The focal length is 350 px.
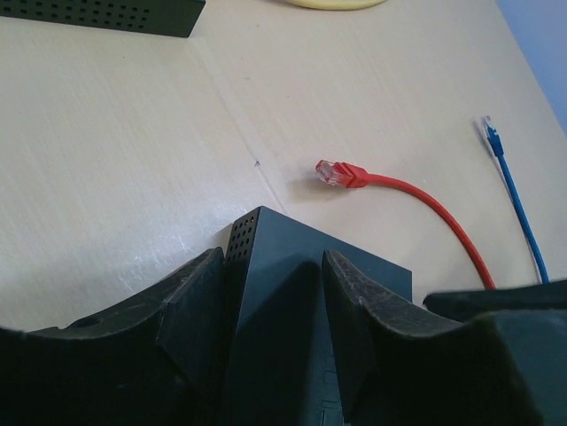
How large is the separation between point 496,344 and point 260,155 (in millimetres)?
160

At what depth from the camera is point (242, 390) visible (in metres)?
0.117

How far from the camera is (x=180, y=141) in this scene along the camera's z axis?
0.158 meters

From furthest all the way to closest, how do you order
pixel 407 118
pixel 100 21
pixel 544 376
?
pixel 407 118, pixel 100 21, pixel 544 376

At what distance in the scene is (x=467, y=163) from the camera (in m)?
0.323

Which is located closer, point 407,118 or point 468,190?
point 407,118

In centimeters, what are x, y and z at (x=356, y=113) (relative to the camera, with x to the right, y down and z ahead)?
(5.0, -7.4, 24.3)

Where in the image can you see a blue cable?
(514, 200)

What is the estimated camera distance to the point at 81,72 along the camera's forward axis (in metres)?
0.141

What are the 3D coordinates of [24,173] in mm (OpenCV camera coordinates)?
(-91, -16, 120)

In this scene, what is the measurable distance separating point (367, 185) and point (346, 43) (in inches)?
4.65

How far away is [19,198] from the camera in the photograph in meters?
0.117

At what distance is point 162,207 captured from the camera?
5.71 inches

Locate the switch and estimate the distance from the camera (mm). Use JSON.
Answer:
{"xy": [292, 275], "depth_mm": 142}

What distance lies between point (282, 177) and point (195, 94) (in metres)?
0.060

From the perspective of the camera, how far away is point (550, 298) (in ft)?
0.553

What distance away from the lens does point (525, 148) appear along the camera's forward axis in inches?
16.94

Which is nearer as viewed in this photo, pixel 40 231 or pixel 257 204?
pixel 40 231

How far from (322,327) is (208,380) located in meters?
0.050
